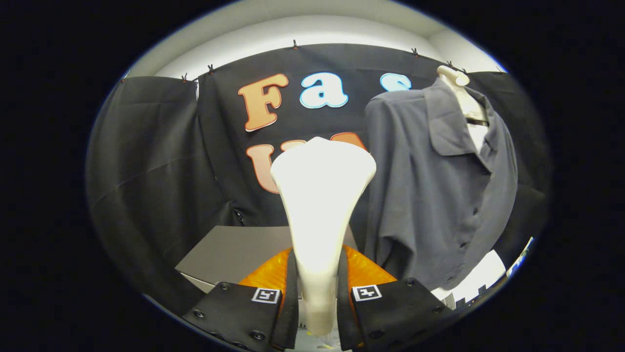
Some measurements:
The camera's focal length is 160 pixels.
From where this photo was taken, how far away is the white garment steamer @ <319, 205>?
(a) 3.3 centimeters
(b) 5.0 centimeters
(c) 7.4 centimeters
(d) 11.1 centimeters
(d) 11.1 centimeters
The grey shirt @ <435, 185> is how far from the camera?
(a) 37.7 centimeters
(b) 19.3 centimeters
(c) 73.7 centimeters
(b) 19.3 centimeters
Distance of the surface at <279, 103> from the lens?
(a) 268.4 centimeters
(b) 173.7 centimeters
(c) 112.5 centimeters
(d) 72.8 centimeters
(d) 72.8 centimeters
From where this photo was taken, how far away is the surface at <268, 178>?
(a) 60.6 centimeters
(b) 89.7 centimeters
(b) 89.7 centimeters
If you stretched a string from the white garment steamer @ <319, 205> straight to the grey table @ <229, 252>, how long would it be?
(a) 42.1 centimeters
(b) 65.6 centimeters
(a) 42.1 centimeters
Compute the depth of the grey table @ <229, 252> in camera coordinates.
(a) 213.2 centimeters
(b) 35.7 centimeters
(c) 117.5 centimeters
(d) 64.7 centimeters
(b) 35.7 centimeters
